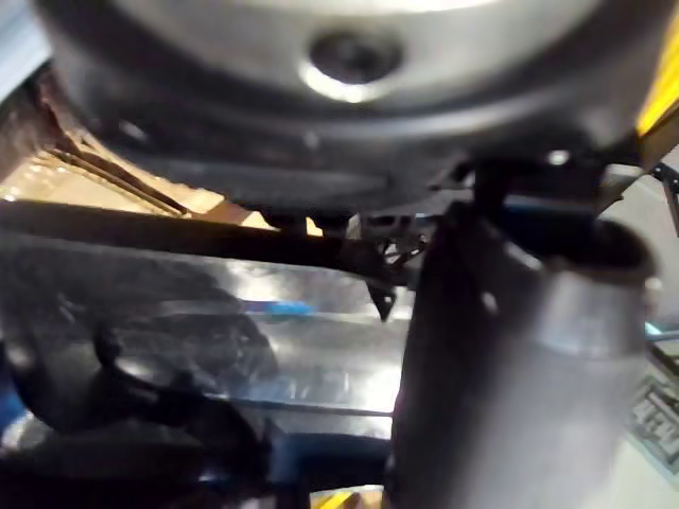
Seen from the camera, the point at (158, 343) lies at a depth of 11.1 cm.
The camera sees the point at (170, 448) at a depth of 11.2 cm.
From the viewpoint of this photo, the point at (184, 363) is 11.3 cm away.
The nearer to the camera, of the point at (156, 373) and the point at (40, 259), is the point at (40, 259).
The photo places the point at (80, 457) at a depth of 10.7 cm.
